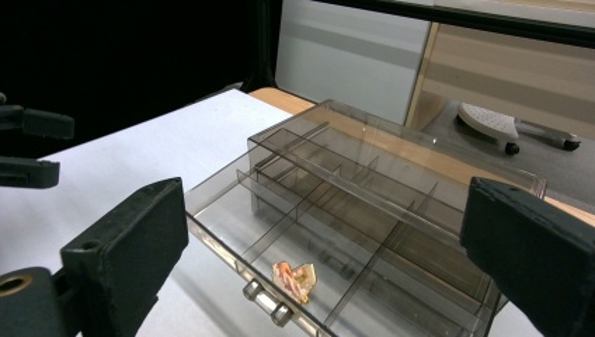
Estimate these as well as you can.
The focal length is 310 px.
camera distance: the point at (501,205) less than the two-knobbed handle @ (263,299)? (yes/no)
Yes
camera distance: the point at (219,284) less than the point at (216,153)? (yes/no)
Yes
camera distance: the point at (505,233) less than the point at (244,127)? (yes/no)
Yes
